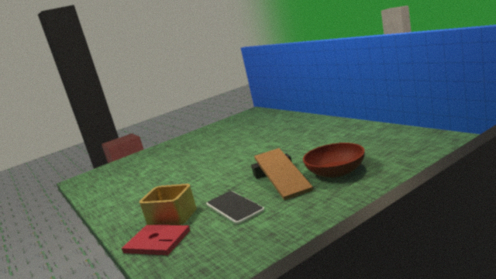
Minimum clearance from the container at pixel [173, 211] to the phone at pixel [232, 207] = 3 centimetres
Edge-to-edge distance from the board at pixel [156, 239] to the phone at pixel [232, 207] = 8 centimetres
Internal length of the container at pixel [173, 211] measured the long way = 9 centimetres
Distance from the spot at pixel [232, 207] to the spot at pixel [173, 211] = 13 centimetres
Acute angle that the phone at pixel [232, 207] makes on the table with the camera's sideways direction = 58°
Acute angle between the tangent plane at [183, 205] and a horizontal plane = 89°
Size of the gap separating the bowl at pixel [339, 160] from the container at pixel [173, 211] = 28 centimetres
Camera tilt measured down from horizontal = 17°
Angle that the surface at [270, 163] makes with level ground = 11°
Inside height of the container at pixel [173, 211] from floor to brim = 6 centimetres
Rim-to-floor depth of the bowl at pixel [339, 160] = 4 centimetres
